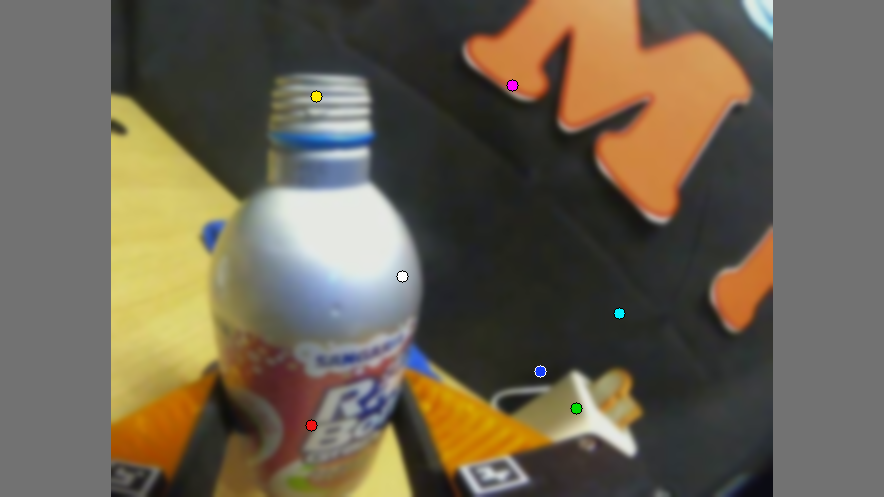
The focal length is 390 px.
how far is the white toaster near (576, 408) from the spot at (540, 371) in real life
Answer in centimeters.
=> 13.5 cm
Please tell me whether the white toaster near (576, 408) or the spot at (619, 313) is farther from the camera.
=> the spot at (619, 313)
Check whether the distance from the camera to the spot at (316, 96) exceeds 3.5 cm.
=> yes
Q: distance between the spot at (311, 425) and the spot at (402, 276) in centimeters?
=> 5.4 cm
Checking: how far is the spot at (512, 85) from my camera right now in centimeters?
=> 42.5 cm
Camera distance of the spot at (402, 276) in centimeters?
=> 8.9 cm
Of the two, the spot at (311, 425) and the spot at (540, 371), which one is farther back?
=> the spot at (540, 371)
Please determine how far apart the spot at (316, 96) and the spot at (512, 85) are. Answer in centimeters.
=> 41.0 cm
